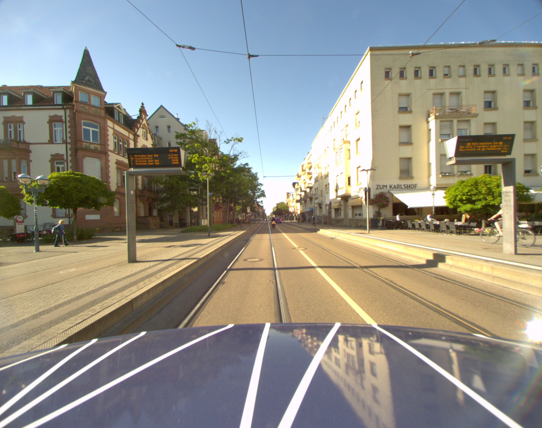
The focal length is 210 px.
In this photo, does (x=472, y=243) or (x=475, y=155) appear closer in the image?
(x=475, y=155)

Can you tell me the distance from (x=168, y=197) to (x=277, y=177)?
65.1ft

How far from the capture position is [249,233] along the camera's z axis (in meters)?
20.5

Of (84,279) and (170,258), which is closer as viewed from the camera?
(84,279)

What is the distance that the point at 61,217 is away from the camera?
2175cm

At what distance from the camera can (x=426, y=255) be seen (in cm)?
672

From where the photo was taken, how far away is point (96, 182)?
1555 centimetres

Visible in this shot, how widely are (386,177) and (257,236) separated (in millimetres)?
14546

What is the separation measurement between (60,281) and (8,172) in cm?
2777

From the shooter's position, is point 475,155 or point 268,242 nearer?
point 475,155

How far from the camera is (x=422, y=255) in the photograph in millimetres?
6753

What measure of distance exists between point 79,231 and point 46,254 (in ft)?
22.6

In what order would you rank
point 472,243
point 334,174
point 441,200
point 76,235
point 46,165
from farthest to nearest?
point 334,174
point 46,165
point 441,200
point 76,235
point 472,243

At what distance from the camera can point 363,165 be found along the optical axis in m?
23.4

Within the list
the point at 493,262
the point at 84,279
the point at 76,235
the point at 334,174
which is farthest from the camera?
the point at 334,174

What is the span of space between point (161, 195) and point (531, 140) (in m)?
48.2

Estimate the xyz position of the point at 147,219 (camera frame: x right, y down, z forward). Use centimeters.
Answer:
(-1729, 75, 2861)

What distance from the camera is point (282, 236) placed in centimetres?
1747

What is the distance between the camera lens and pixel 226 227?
28.3 meters

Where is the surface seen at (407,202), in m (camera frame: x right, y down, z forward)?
(12.39, -1.05, 19.05)

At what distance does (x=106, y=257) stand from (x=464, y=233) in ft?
66.5

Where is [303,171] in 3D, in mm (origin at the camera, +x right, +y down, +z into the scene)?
(9580, -12696, 62988)

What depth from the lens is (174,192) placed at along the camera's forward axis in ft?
103
